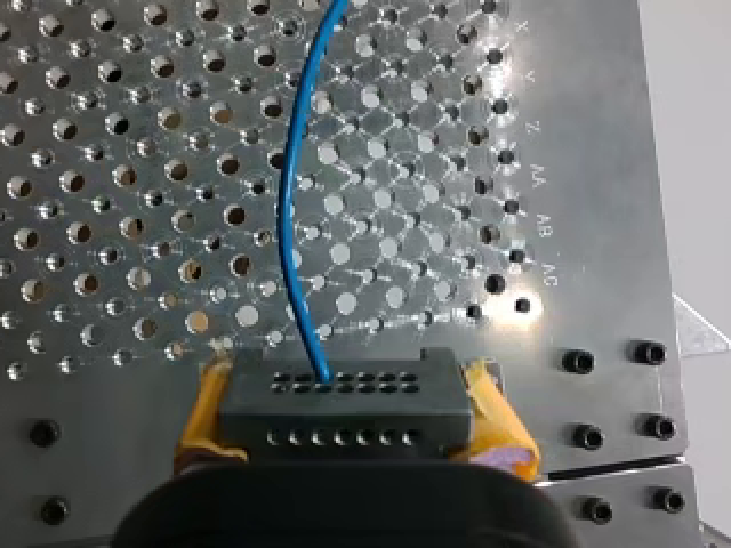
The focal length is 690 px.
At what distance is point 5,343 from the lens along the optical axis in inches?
10.20

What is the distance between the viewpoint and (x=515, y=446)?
11.2 centimetres

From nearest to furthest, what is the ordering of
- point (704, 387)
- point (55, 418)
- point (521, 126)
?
point (55, 418), point (521, 126), point (704, 387)

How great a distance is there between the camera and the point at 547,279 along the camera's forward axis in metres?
0.281

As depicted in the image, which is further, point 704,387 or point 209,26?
point 704,387

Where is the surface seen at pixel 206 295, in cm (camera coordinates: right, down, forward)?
(-6.2, 0.9, 26.7)

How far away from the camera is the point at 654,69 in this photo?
0.300 m

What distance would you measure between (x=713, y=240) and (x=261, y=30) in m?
0.211

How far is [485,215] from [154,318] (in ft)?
0.451

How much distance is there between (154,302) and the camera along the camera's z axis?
265 mm

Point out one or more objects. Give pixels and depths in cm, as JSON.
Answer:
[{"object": "connector", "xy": [348, 396], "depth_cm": 11.1}]

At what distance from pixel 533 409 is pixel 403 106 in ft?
0.435

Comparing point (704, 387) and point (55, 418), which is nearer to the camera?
point (55, 418)

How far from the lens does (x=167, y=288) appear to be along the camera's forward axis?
26.5 centimetres

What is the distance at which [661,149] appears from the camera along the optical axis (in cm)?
30.2

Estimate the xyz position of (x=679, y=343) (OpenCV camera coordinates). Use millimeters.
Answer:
(135, 30, 303)

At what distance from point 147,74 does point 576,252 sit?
18.4 centimetres

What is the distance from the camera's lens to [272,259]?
27.0 centimetres
